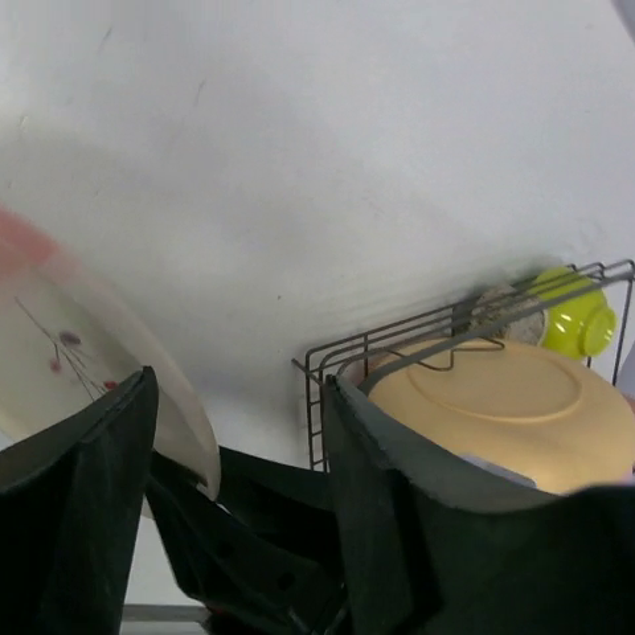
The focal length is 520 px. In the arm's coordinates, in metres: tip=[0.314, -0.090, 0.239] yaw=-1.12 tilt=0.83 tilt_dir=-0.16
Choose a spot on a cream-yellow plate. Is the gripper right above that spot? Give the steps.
Cream-yellow plate: at (521, 409)
Going straight down, the gripper lands at: (69, 279)
Gap right in the picture ≈ 0.250 m
Gap up in the picture ≈ -0.084 m
Picture right, in the arm's axes = (cos(yaw), sin(yaw)) = (cos(-1.12), sin(-1.12)) = (0.436, -0.900)
Picture up, in the arm's axes = (-sin(yaw), cos(yaw)) = (0.900, 0.436)
Move = gap right × picture right + gap up × picture up = 0.250 × (0.436, -0.900) + (-0.084) × (0.900, 0.436) = (0.033, -0.262) m
Target = tip + move = (0.314, -0.090) + (0.033, -0.262) = (0.347, -0.352) m
Distance to move = √(0.033² + (-0.262)²) = 0.264 m
Lined up (within 0.02 m)? 0.264 ≥ 0.02, so no
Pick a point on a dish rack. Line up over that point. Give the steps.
Dish rack: at (348, 356)
Going straight down, the gripper lands at: (69, 279)
Gap right in the picture ≈ 0.236 m
Gap up in the picture ≈ -0.088 m
Picture right, in the arm's axes = (cos(yaw), sin(yaw)) = (cos(-1.12), sin(-1.12)) = (0.436, -0.900)
Picture up, in the arm's axes = (-sin(yaw), cos(yaw)) = (0.900, 0.436)
Move = gap right × picture right + gap up × picture up = 0.236 × (0.436, -0.900) + (-0.088) × (0.900, 0.436) = (0.024, -0.251) m
Target = tip + move = (0.314, -0.090) + (0.024, -0.251) = (0.338, -0.341) m
Distance to move = √(0.024² + (-0.251)²) = 0.252 m
Already lined up (within 0.02 m)? 0.252 ≥ 0.02, so no
